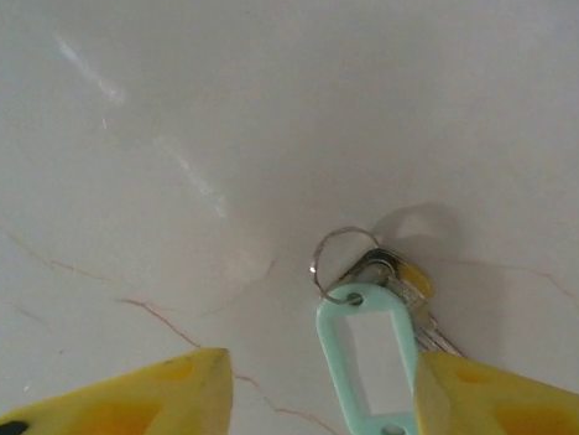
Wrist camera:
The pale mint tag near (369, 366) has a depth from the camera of 0.121 m.
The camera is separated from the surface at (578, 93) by 0.096 m.
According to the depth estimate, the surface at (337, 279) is 0.116 m from the camera.
